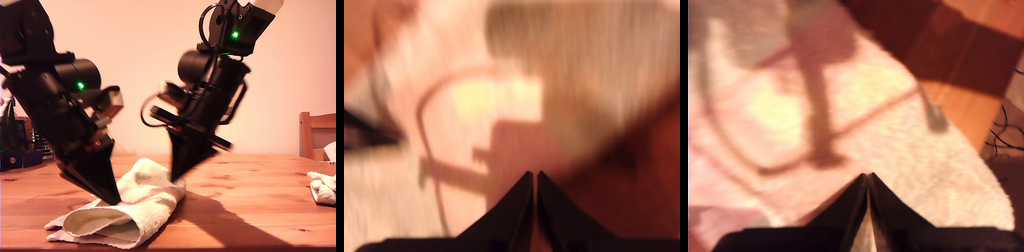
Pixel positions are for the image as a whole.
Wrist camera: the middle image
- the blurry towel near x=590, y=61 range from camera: 151mm.
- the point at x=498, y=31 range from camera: 172mm.
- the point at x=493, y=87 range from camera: 175mm.
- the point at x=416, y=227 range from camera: 206mm.
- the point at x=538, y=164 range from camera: 165mm.
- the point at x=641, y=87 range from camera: 140mm.
